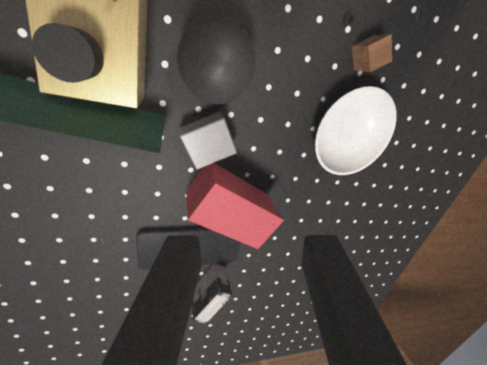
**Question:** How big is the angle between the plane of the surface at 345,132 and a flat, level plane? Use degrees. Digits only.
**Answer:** 0

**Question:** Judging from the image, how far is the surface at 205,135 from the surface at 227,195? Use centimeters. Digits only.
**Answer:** 6.4

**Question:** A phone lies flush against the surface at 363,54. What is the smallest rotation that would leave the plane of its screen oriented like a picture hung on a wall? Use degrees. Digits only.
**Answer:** 0

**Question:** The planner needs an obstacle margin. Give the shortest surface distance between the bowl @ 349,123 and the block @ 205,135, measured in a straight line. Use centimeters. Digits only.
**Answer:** 9.5

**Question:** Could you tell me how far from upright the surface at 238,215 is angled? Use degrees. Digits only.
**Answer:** 90

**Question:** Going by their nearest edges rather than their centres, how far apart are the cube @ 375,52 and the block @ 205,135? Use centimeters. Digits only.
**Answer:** 16.2

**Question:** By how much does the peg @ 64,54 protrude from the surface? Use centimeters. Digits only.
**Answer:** 2.3

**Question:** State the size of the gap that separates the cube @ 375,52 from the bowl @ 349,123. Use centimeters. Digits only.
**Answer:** 1.5

